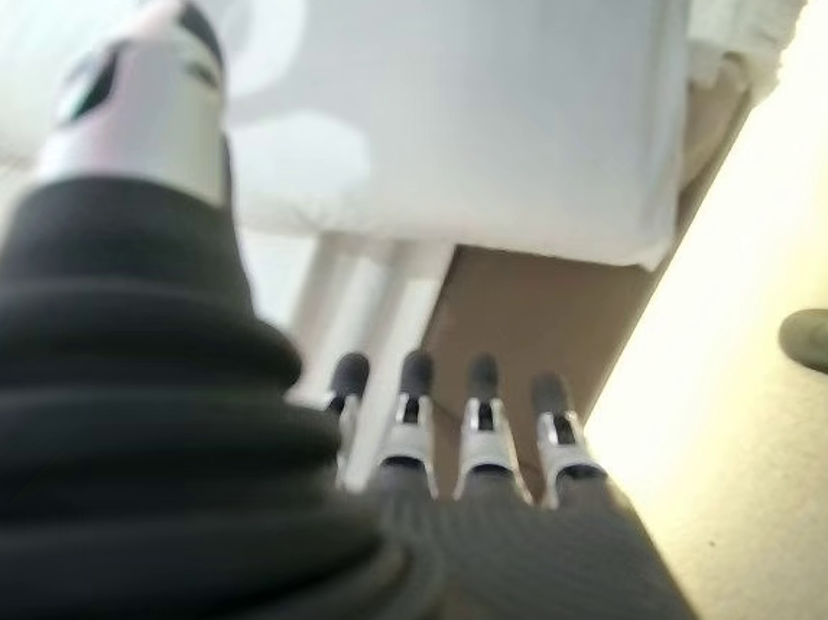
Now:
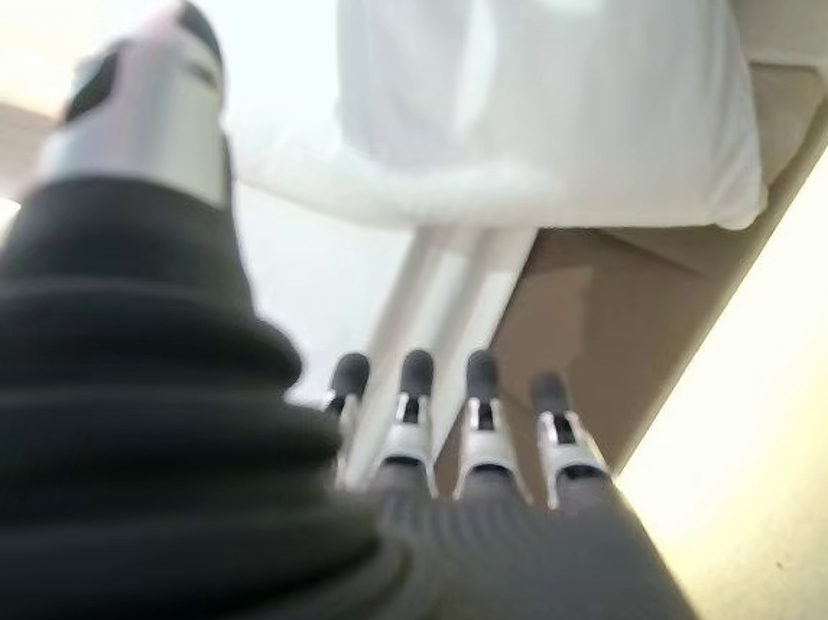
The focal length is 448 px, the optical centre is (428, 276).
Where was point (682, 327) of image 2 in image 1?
[617, 322]
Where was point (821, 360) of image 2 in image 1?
[738, 340]
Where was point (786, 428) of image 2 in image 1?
[710, 408]
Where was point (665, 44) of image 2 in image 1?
[595, 15]
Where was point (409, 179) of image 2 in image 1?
[312, 175]
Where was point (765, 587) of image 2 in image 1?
[700, 566]
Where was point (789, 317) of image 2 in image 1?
[707, 299]
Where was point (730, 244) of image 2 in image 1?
hidden
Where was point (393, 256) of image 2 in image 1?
[302, 265]
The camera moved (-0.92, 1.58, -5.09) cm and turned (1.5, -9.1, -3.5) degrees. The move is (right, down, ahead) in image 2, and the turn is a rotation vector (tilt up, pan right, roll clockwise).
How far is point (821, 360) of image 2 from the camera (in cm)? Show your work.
Same point in image 1: (738, 340)
Lens distortion: too large to triangulate
Estimated depth ≈ 49.9 cm
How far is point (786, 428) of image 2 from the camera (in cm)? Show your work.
Same point in image 1: (710, 408)
Lens distortion: too large to triangulate
Estimated depth ≈ 50.6 cm
